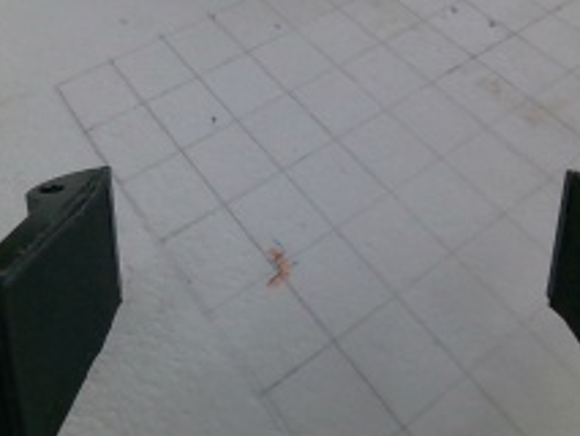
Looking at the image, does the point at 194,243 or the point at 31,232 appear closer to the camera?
the point at 31,232

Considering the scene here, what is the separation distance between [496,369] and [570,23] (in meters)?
0.133

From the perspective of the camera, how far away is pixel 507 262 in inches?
6.04

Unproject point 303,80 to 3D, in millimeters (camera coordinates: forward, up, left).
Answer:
(189, 45, -4)

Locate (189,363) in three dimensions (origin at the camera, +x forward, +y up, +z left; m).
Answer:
(0.138, -0.033, 0.023)

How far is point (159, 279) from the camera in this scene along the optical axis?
150 mm

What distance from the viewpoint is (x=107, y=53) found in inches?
7.70

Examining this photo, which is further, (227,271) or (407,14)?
(407,14)

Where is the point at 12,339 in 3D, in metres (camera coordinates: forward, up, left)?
(0.068, -0.014, 0.032)

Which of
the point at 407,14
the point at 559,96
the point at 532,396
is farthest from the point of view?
the point at 407,14

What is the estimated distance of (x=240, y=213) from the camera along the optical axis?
161 millimetres

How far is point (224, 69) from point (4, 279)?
0.450 feet

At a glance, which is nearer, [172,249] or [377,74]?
[172,249]

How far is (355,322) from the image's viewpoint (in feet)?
0.473

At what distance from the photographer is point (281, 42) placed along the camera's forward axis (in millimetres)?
199

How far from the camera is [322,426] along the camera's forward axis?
0.432 ft

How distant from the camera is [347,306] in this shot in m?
0.147

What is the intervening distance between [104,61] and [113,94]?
0.016m

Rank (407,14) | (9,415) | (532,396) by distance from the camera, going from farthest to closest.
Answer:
(407,14), (532,396), (9,415)

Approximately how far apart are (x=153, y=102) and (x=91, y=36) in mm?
41

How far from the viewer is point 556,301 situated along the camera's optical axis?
0.345 ft

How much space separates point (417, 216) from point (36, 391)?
111 millimetres

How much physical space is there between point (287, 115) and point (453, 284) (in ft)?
0.231
